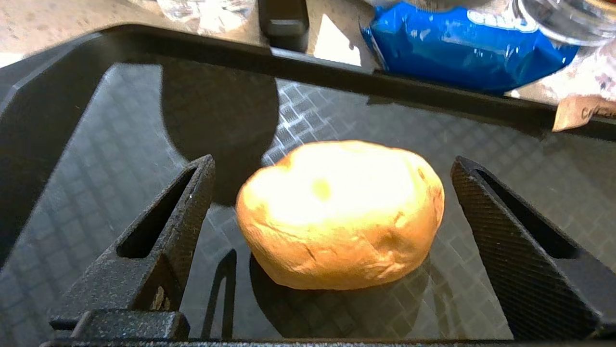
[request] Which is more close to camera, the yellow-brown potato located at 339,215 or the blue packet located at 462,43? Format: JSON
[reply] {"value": "yellow-brown potato"}
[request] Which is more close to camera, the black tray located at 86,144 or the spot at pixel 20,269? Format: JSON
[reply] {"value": "spot at pixel 20,269"}
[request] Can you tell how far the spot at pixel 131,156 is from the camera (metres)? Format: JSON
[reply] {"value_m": 0.167}
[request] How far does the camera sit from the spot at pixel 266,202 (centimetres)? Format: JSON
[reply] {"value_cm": 11.3}
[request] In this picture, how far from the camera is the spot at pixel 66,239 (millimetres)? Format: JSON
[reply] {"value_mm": 149}
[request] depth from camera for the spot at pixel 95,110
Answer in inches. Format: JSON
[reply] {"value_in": 6.9}
